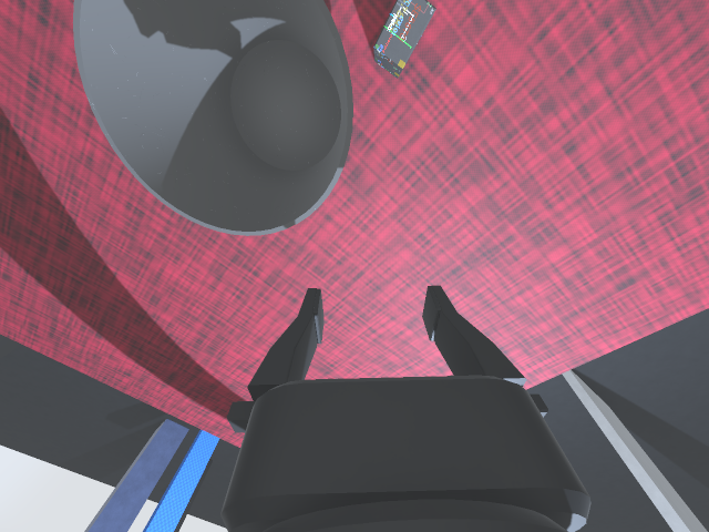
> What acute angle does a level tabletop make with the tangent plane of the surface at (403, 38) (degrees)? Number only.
0
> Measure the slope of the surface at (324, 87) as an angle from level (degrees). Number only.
0
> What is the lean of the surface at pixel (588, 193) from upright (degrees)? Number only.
90
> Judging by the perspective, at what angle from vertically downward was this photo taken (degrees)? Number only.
30
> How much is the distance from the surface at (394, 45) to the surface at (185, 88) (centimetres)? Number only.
13.9
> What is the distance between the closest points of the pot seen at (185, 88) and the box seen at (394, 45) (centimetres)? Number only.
2.3
